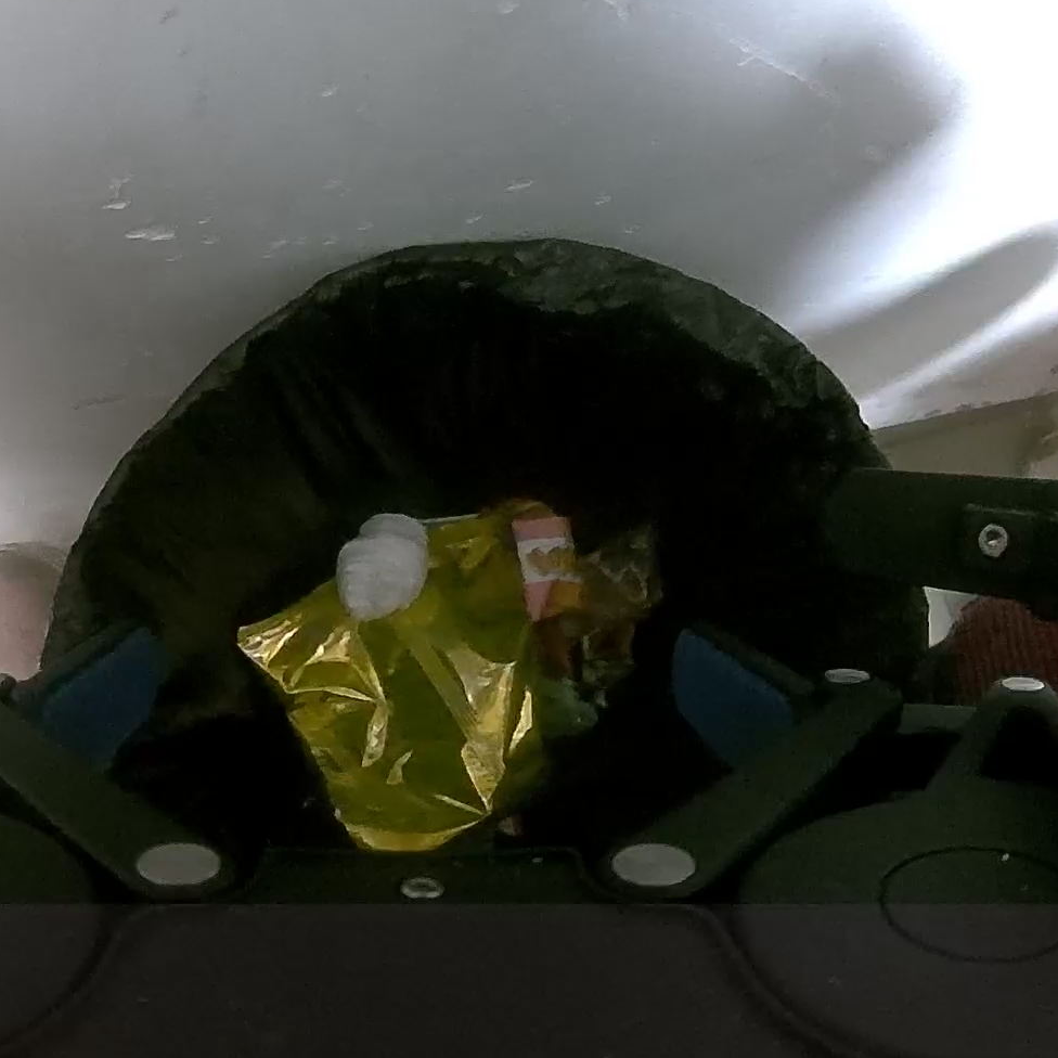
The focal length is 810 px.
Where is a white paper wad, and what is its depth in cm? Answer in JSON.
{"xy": [382, 568], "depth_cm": 31.4}
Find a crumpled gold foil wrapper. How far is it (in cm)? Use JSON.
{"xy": [414, 706], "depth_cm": 31.3}
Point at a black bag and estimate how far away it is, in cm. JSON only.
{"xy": [481, 357], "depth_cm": 27.9}
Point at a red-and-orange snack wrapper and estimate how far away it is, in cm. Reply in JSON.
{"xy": [545, 565], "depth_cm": 32.6}
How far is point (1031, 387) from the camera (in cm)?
68.0
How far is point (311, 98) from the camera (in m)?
0.180
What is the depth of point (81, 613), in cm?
20.6
